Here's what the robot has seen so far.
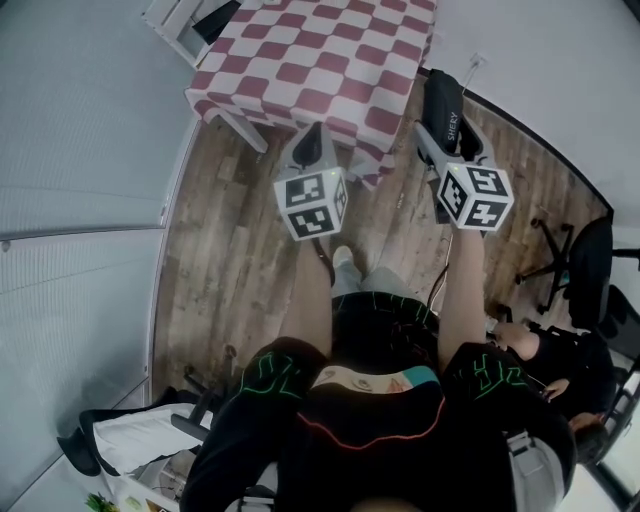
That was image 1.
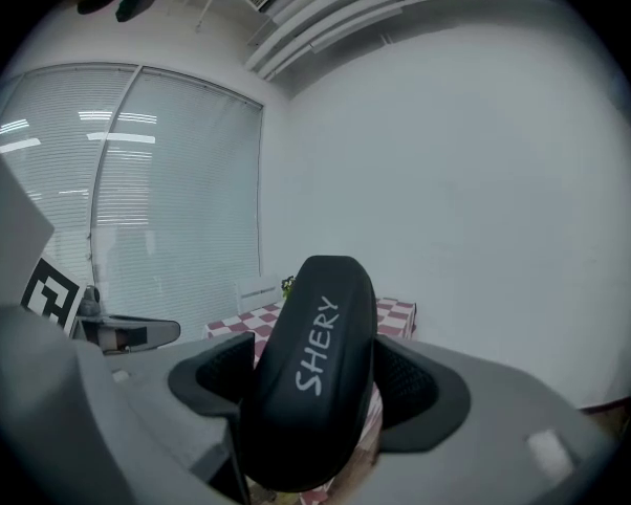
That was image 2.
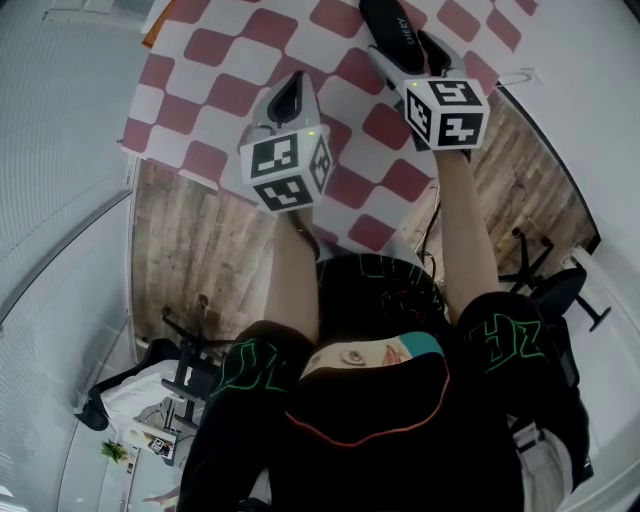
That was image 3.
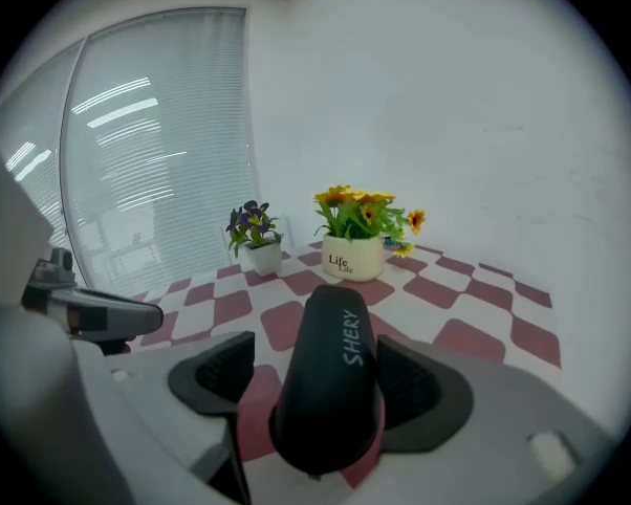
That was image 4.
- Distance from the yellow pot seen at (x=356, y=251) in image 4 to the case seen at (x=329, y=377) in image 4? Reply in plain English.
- The distance from the case seen at (x=329, y=377) in image 4 to the yellow pot seen at (x=356, y=251) in image 4 is 20.6 centimeters.
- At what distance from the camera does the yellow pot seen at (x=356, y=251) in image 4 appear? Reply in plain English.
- In camera coordinates, the yellow pot seen at (x=356, y=251) in image 4 has a depth of 25.7 centimeters.
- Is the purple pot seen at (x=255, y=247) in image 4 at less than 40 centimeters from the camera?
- yes
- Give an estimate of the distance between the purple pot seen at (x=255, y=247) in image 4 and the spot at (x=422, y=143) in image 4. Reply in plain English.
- The vector from the purple pot seen at (x=255, y=247) in image 4 to the spot at (x=422, y=143) in image 4 has a length of 48.4 centimeters.
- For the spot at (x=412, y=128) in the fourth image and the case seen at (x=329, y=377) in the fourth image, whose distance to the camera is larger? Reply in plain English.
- Comparing how far the spot at (x=412, y=128) in the fourth image and the case seen at (x=329, y=377) in the fourth image are from the camera, the farther is the spot at (x=412, y=128) in the fourth image.
